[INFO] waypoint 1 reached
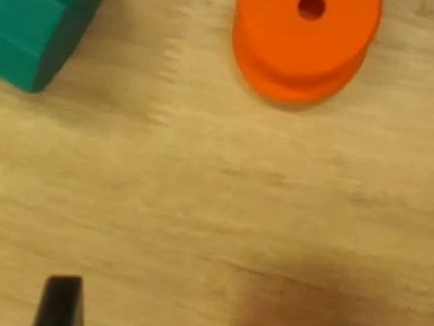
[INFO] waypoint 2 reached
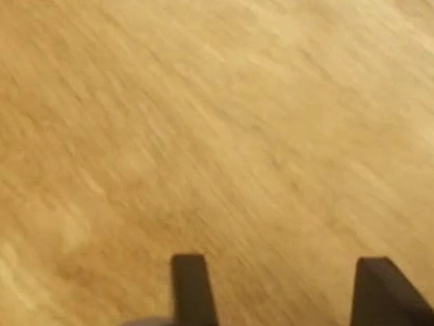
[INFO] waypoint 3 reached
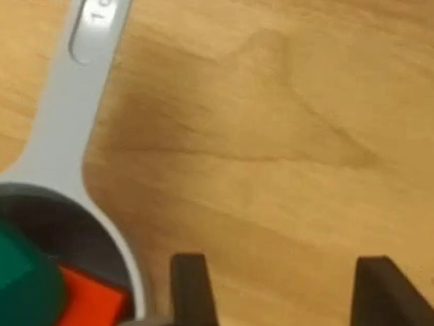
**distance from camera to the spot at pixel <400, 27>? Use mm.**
291 millimeters

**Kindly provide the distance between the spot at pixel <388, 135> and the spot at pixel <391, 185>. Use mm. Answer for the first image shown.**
15 millimeters

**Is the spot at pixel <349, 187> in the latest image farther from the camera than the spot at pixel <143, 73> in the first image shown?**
yes

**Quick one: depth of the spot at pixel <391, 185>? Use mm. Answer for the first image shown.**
231 millimeters

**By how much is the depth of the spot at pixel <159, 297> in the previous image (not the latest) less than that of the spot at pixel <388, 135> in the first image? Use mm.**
42 millimeters

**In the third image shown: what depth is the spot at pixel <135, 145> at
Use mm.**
293 millimeters

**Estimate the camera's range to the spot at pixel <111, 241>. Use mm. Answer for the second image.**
192 millimeters

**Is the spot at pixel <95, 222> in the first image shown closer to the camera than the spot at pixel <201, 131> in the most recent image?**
yes

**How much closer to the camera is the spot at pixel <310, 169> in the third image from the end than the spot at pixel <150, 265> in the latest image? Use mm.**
56 millimeters

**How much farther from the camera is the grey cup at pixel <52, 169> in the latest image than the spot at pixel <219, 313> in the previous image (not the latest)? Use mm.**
46 millimeters

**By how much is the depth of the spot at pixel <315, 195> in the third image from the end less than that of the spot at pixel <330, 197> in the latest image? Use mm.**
53 millimeters

